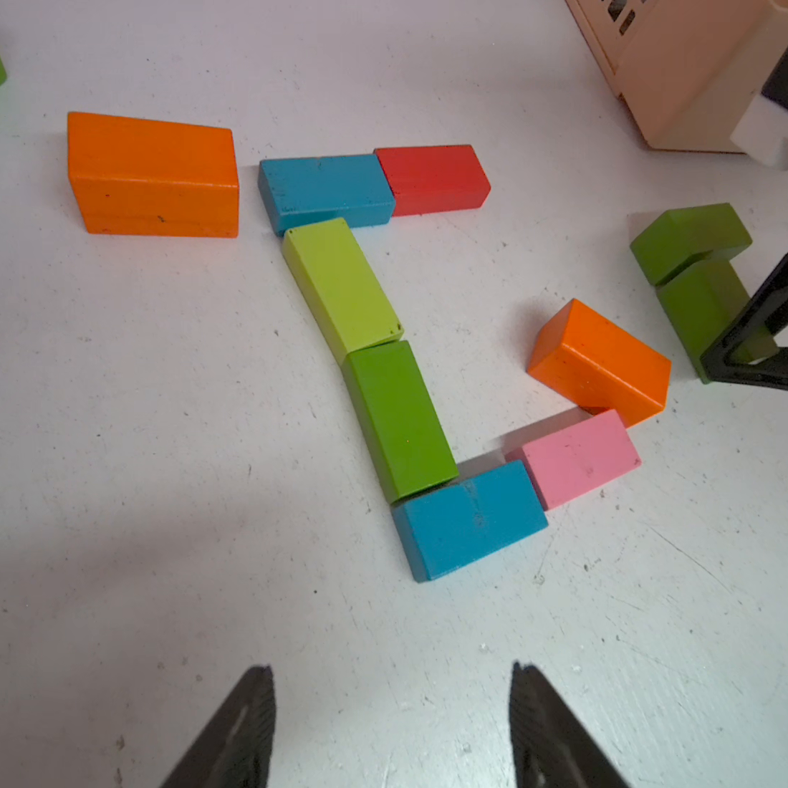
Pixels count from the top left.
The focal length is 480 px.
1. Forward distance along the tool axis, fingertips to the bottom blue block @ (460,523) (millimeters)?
89
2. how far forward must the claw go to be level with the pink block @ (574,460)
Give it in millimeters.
123
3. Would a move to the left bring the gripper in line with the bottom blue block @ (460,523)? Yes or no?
no
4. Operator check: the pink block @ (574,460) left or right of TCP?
right
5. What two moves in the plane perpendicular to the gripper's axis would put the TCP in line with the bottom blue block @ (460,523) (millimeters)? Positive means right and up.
28, -30
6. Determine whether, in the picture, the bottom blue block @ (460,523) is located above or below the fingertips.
above
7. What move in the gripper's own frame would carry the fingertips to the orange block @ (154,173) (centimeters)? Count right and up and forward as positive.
-8.9, 8.4, 14.0
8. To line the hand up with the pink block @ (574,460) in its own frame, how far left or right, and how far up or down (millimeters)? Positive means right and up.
84, -24
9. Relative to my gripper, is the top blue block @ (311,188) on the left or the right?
left
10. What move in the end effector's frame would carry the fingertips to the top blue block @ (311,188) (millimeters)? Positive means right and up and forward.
-35, 78, 181
